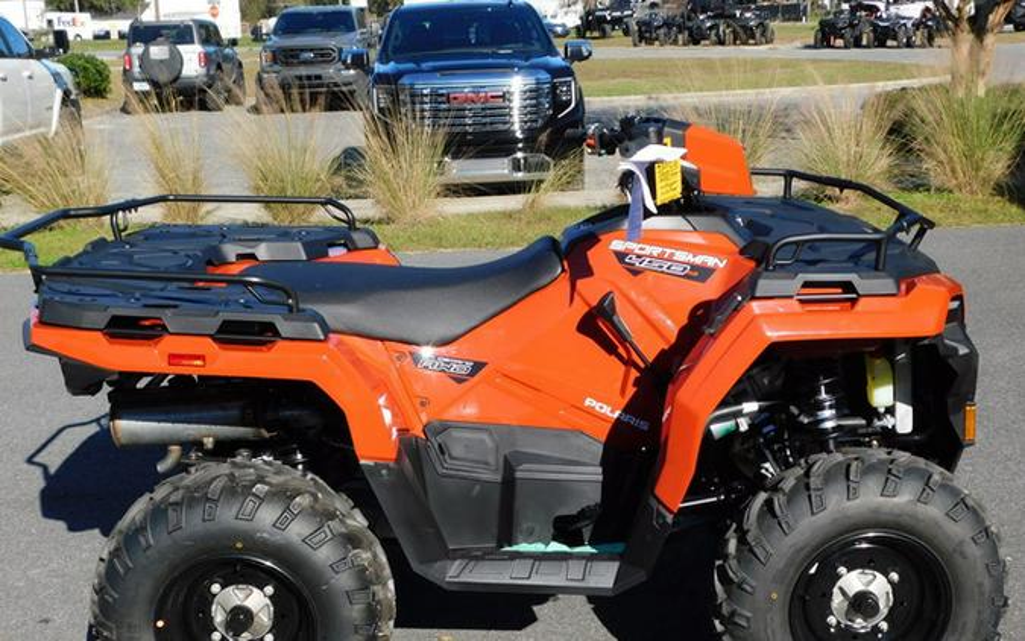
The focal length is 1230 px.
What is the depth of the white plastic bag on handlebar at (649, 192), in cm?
350.0
